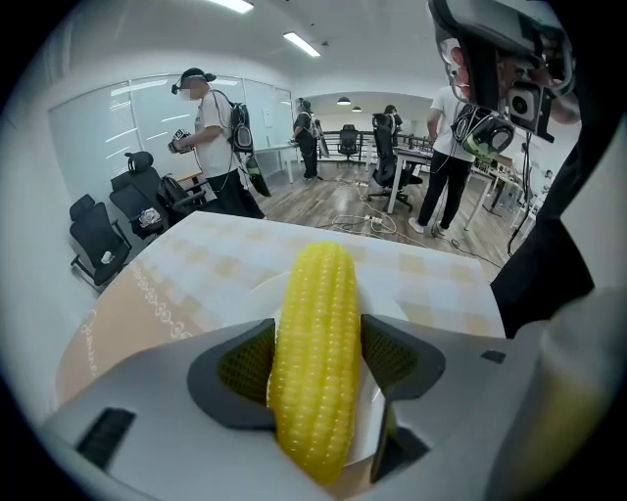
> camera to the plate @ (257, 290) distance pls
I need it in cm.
13.7 centimetres
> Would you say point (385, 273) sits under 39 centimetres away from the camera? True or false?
true
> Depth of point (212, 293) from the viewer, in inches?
5.9 inches
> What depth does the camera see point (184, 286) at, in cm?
15.6 centimetres
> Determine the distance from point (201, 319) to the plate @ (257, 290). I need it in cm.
7.2 centimetres
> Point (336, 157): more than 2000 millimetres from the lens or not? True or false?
true
